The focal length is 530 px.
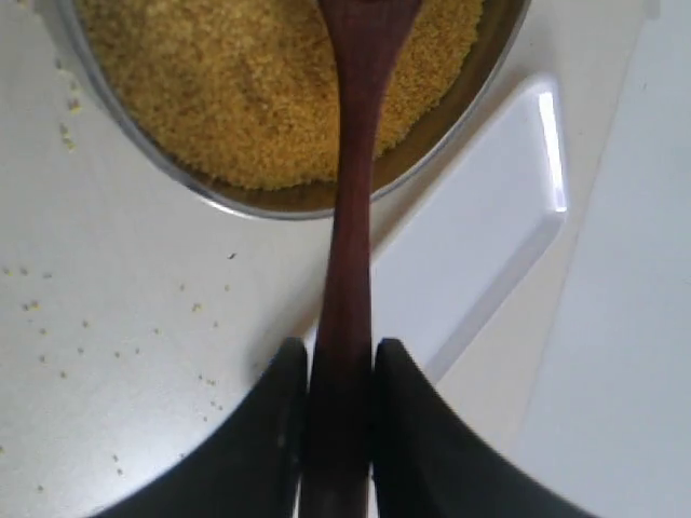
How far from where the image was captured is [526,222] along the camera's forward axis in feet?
1.392

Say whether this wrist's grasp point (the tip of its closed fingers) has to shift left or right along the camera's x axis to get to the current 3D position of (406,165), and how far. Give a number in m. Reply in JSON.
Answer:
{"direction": "right", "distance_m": 0.021}

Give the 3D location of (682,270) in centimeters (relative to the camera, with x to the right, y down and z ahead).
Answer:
(29.1, 2.9, 46.0)

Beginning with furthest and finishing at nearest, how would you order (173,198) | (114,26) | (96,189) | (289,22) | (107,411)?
(107,411)
(173,198)
(96,189)
(289,22)
(114,26)

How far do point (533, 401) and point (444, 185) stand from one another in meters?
0.523

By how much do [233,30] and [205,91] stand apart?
16 mm

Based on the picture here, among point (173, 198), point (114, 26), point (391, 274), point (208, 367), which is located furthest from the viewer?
point (391, 274)

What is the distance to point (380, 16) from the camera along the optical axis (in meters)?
0.117

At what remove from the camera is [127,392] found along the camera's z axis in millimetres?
226

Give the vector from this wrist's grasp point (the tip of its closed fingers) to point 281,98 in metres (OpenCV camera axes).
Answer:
(-0.016, -0.068, 0.019)

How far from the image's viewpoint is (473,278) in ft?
1.343

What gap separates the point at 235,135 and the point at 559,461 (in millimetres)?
755

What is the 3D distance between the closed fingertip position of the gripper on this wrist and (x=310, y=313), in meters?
0.168

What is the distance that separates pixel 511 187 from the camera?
0.375m

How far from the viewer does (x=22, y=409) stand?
0.196m

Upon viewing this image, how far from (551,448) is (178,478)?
30.61 inches

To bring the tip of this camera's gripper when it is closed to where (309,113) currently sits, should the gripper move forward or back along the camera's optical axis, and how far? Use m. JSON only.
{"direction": "forward", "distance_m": 0.027}

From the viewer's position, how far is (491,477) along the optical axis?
0.068 m

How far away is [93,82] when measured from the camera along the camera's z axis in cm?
9.5

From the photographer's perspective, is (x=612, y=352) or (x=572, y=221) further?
(x=612, y=352)

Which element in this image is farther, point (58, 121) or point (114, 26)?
point (58, 121)

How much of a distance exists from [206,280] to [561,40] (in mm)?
258

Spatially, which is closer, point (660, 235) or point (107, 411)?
point (107, 411)

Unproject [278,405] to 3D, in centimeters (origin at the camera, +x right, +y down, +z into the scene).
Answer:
(-1.1, 2.7, 8.7)

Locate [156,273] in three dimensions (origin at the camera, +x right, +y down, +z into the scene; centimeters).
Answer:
(-7.2, 1.4, 20.6)

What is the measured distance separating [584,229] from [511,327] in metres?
0.120

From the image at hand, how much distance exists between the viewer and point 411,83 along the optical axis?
0.571ft
